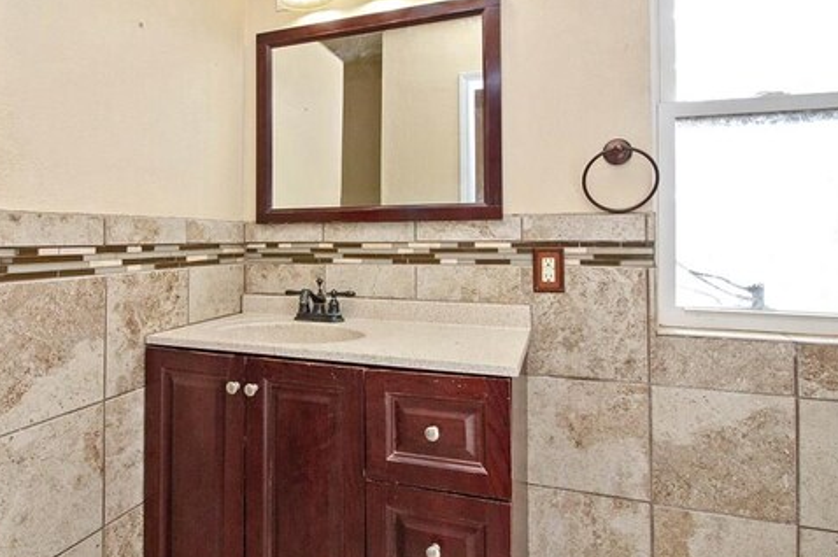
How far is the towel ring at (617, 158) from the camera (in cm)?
147.0
